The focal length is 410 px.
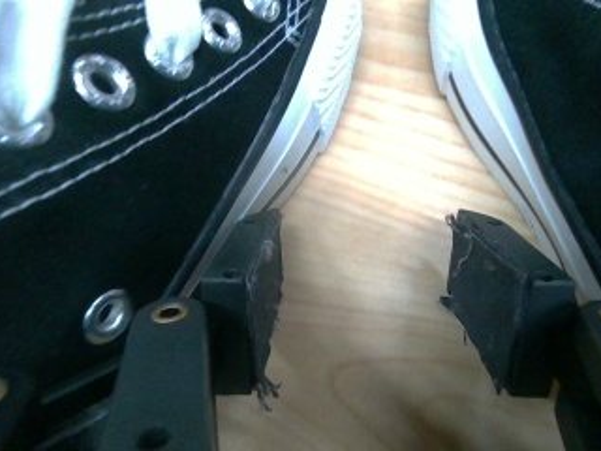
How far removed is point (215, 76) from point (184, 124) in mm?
14

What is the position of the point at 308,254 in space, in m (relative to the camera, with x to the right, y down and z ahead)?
(0.003, 0.008, 0.115)

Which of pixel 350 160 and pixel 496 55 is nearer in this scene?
pixel 496 55

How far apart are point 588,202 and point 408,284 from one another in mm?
47

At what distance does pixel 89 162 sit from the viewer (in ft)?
0.235

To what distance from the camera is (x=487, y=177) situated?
12.4 centimetres

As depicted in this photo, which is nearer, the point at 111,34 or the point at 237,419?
the point at 111,34

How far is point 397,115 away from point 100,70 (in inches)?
3.71

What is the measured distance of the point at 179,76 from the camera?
0.280 ft

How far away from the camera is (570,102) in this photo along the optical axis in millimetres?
90

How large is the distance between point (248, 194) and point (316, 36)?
2.03 inches

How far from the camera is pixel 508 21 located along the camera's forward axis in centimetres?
10.3

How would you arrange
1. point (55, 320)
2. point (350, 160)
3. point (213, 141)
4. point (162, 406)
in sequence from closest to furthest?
point (162, 406)
point (55, 320)
point (213, 141)
point (350, 160)

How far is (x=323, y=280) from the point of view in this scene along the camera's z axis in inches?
4.36

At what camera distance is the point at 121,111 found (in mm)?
76

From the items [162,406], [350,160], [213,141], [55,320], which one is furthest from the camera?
[350,160]

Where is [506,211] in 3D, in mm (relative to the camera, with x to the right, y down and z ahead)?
(61, -4, 117)

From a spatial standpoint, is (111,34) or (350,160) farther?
(350,160)

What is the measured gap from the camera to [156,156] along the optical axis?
0.082m

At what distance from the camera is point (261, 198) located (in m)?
0.109

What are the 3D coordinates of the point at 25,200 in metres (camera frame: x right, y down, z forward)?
(-0.041, -0.004, 0.063)

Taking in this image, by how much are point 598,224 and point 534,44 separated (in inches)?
1.83

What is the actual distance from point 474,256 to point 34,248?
7.8 centimetres
